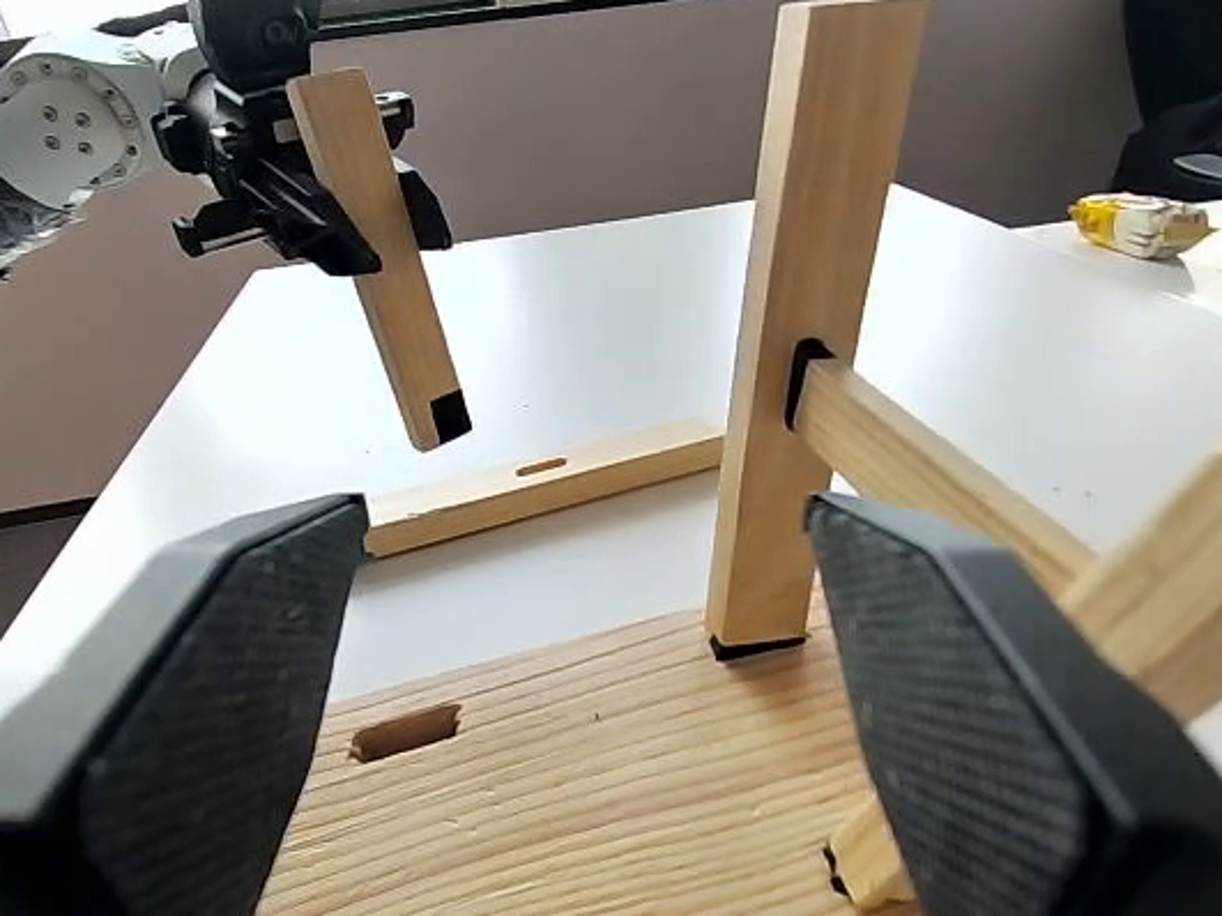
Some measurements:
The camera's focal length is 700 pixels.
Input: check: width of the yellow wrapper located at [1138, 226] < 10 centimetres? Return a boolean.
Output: true
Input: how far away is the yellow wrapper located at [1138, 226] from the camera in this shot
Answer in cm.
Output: 59.1
